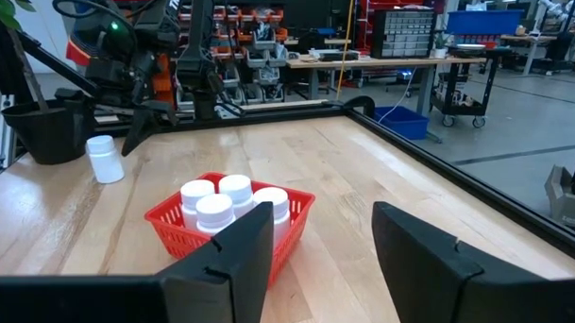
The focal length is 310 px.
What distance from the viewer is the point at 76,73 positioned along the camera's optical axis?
0.60 metres

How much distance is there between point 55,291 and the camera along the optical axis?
0.04 meters

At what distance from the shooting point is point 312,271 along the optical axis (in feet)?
1.04

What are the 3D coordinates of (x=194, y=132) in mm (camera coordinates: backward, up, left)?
(-701, 66, 214)

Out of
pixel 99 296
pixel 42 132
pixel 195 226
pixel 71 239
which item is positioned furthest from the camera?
pixel 42 132

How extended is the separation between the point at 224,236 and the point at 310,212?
1.126 feet

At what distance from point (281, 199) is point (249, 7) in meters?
1.99

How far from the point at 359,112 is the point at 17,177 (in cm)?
70.5

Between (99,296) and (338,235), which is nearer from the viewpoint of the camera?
(99,296)

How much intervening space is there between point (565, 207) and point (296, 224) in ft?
6.24

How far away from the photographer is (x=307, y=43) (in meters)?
2.95

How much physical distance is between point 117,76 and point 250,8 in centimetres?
175.3

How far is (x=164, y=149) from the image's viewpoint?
61.1 cm

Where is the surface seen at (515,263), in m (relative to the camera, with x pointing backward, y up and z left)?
(-0.321, -0.109, -0.246)

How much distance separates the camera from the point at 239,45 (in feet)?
6.75

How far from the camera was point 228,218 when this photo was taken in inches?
11.78

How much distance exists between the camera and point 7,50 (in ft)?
1.75

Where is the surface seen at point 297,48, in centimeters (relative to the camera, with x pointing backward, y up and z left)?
(-286.4, 106.4, -10.0)

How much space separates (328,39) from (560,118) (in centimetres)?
280.0

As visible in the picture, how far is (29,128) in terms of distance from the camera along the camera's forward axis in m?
0.51

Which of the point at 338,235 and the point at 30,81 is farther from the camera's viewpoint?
the point at 30,81

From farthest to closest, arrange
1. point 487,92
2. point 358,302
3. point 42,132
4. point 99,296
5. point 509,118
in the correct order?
point 509,118
point 487,92
point 42,132
point 358,302
point 99,296

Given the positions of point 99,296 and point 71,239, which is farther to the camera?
point 71,239
